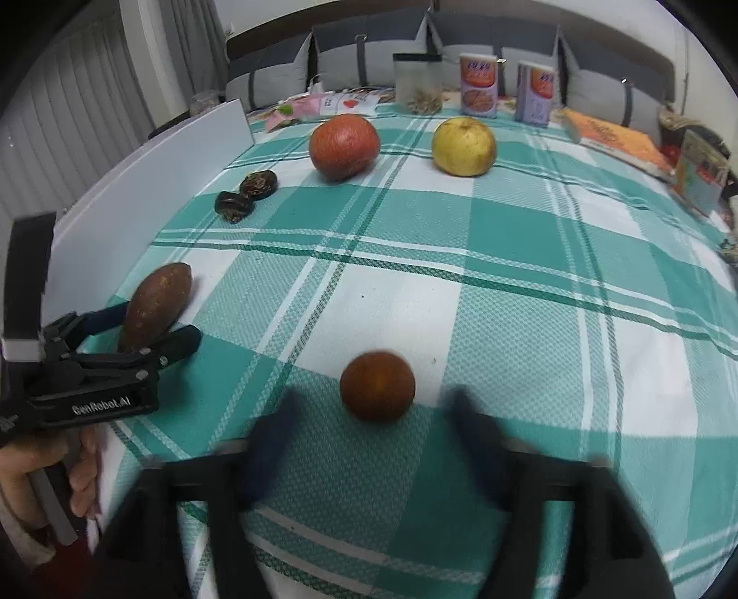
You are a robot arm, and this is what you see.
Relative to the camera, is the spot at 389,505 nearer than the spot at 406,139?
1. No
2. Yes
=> 2.
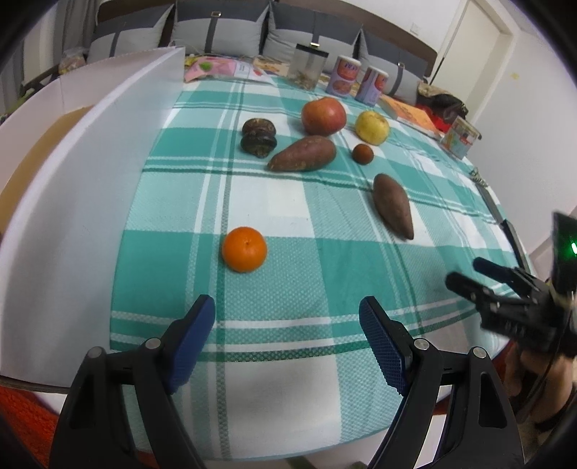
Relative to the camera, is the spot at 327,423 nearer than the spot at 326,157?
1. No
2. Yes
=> 2.
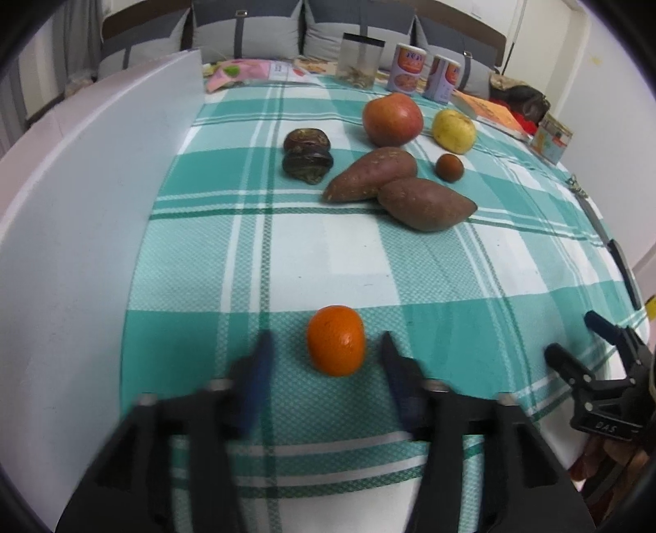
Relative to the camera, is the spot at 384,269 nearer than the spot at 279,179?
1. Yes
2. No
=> 1.
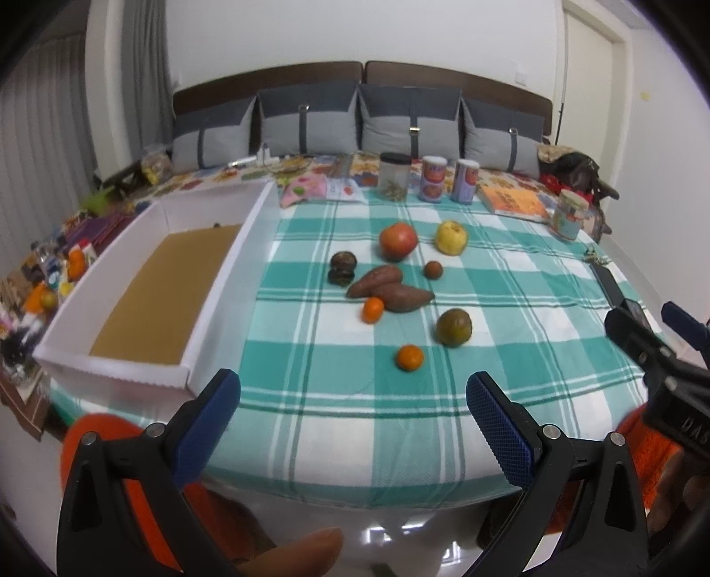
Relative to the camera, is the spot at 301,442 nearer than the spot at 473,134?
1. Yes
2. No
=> 1.
